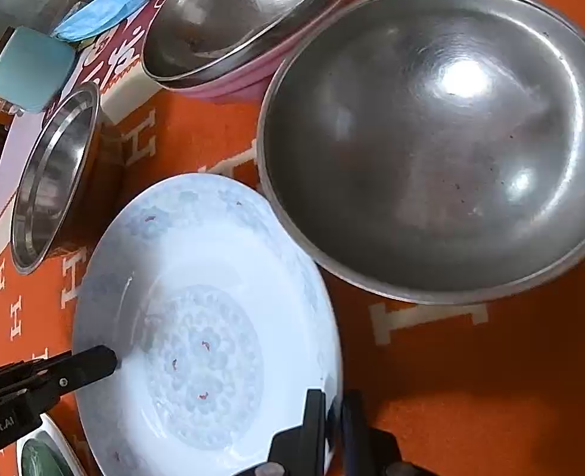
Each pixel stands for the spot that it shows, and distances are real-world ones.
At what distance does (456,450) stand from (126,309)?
0.191 meters

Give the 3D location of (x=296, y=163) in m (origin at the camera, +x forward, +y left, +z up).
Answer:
(0.114, -0.001, 0.024)

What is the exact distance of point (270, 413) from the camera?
0.472 ft

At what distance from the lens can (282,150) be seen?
0.375ft

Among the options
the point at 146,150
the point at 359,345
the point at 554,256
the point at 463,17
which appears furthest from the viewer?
the point at 146,150

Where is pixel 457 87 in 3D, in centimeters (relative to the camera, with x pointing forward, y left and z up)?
(10.5, -5.2, 5.2)

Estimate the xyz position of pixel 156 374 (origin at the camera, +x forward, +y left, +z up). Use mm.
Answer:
(184, 78, -73)

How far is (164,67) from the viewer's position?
0.518ft

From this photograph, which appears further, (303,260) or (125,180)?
(125,180)

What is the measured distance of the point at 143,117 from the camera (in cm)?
26.4

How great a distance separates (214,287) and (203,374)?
0.043 m

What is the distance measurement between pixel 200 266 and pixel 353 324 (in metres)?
0.082

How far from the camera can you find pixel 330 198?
0.365 feet

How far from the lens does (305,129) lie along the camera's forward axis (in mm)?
117

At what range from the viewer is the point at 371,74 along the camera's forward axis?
114mm

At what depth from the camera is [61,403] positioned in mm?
249

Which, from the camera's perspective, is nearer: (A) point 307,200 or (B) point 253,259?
(A) point 307,200

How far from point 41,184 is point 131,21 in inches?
9.19

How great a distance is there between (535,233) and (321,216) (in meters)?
0.060

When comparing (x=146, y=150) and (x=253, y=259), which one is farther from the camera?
(x=146, y=150)

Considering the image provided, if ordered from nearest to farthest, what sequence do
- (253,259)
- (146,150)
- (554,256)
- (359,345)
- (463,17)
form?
1. (554,256)
2. (463,17)
3. (359,345)
4. (253,259)
5. (146,150)

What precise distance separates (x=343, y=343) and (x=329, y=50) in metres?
0.113

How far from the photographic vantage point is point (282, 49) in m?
0.124
